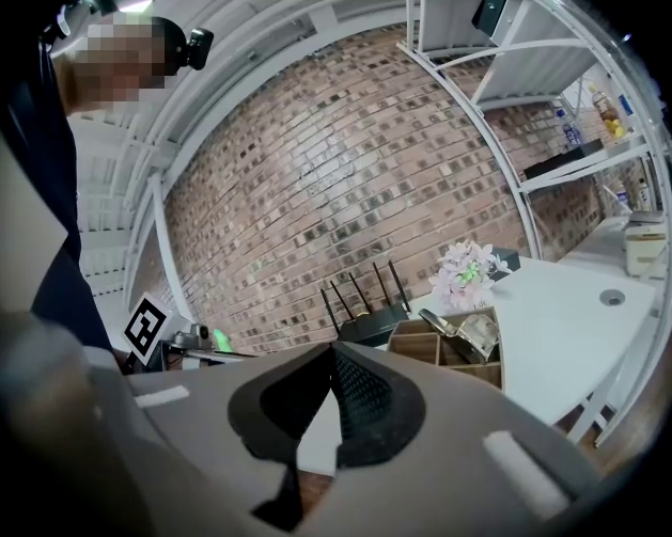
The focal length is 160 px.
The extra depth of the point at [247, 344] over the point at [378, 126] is 427mm.
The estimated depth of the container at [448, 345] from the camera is 222mm.
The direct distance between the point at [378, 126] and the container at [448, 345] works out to 827mm.
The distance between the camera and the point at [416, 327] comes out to 307mm.
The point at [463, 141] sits 469mm from the camera.
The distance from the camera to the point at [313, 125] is 630mm.
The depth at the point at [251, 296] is 891mm.
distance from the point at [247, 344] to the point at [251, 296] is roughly 396mm
